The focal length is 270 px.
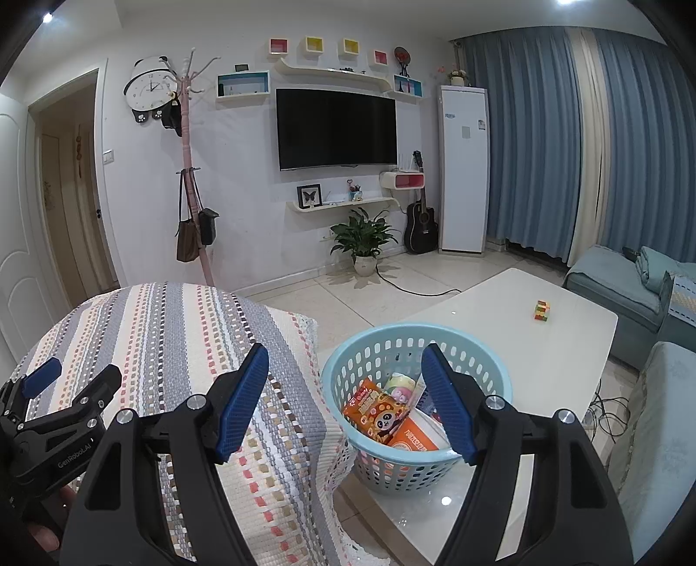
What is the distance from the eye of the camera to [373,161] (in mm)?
2076

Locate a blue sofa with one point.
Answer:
[617, 287]

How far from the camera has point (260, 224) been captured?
1851 mm

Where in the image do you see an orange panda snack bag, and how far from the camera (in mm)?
(378,411), 401 mm

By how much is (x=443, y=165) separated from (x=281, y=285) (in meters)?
1.839

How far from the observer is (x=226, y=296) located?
0.382 metres

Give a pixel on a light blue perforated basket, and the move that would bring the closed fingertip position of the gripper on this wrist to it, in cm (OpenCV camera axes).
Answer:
(478, 348), offset (20.3, 6.6, 24.7)

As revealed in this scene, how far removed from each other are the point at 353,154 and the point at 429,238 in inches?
46.54

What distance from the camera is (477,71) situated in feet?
6.411

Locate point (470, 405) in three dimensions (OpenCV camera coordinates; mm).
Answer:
(39, 39, 73)

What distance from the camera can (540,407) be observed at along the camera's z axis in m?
0.481

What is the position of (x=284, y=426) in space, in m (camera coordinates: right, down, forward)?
(-0.053, 0.118, 0.196)

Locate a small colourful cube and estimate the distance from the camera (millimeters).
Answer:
(541, 310), 812 millimeters

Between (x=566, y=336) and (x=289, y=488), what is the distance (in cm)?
97.4

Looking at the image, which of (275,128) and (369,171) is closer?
(275,128)

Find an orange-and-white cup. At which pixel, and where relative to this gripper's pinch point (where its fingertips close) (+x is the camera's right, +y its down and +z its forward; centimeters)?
(418, 436), offset (10.0, 18.5, 20.6)

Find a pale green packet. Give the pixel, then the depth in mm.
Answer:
[403,386], 432 mm

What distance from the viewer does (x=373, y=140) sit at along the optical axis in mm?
1997

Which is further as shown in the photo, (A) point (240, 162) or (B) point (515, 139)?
(B) point (515, 139)

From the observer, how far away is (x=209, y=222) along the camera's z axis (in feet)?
4.651

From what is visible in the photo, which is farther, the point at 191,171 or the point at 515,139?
the point at 515,139

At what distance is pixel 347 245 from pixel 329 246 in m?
0.195

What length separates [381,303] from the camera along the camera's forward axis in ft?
5.914
